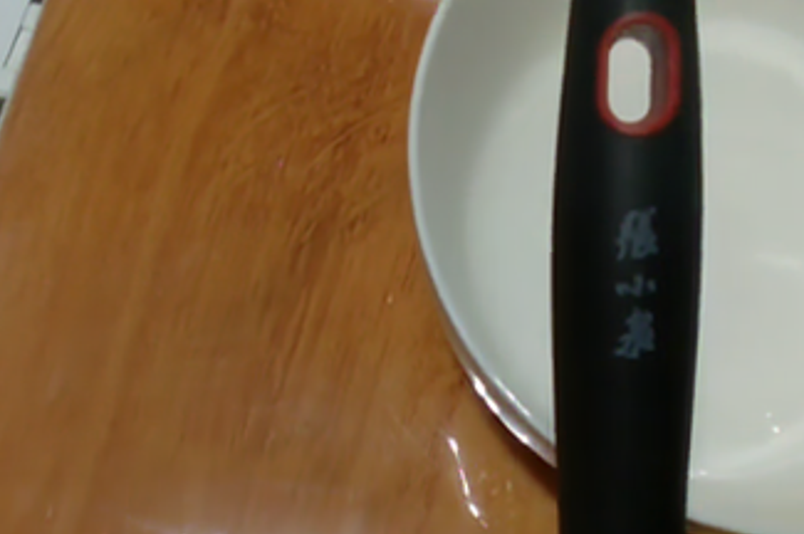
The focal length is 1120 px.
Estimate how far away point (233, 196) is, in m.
0.353
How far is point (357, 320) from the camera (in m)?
0.343
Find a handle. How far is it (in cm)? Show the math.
Pixel: (624, 231)
Edge pixels: (556, 364), (695, 369)
Size in the image = sqrt((695 - 556)^2 + (369 - 364)^2) = 139 px
Actual size ≈ 2.4 cm
Depth = focal length * actual size / size in the image = 1120 * 2.4 / 139 = 19.3 cm
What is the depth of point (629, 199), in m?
0.185
